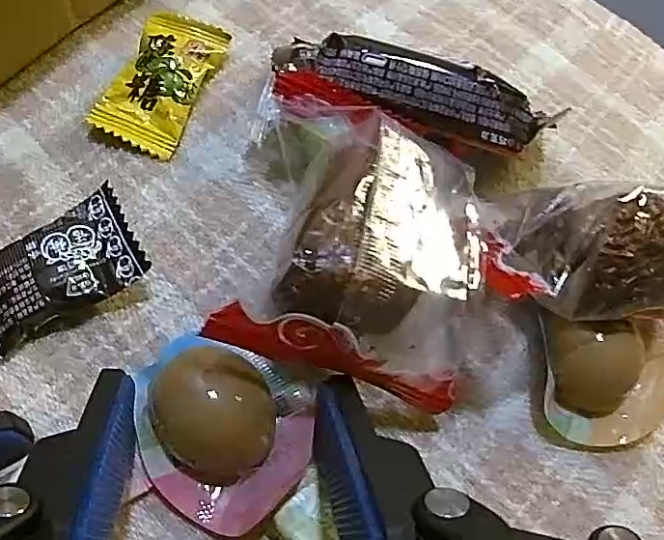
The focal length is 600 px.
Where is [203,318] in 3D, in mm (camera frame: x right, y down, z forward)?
(-30, 12, 139)

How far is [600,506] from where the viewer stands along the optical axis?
0.127m

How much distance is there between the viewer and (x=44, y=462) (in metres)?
0.084

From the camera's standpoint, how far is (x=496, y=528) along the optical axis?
0.078 metres

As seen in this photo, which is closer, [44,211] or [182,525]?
[182,525]

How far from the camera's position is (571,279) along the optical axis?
114 mm

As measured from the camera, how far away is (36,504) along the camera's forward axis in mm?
71

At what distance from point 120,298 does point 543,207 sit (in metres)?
0.103

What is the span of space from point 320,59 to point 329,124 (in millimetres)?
20

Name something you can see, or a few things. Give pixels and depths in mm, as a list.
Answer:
- dark ball snack [622, 249]: 119 mm
- dark bar [409, 90]: 146 mm
- wrapped cake [380, 240]: 116 mm
- packed brown egg [216, 413]: 112 mm
- black candy [52, 278]: 129 mm
- yellow candy [163, 85]: 161 mm

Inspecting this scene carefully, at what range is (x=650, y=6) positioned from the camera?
0.529 metres

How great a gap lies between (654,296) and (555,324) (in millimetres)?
25

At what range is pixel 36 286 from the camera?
5.02 inches

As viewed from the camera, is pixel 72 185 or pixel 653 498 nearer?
pixel 653 498

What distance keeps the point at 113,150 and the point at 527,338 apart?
0.123 metres

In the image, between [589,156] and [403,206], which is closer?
[403,206]

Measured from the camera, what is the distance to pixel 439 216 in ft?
0.405

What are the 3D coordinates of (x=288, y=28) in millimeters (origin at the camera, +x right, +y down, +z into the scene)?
(-13, -80, 186)
